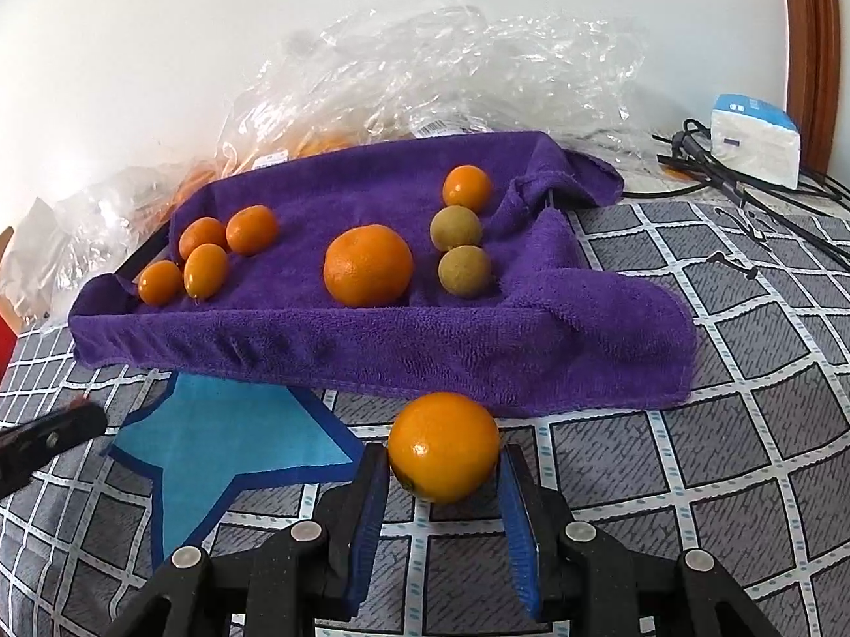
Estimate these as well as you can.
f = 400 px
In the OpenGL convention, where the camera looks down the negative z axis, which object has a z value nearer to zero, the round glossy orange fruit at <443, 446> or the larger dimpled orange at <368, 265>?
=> the round glossy orange fruit
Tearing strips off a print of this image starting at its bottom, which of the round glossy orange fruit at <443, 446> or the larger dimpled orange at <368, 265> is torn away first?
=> the round glossy orange fruit
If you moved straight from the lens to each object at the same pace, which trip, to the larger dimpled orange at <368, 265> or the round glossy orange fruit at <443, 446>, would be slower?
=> the larger dimpled orange
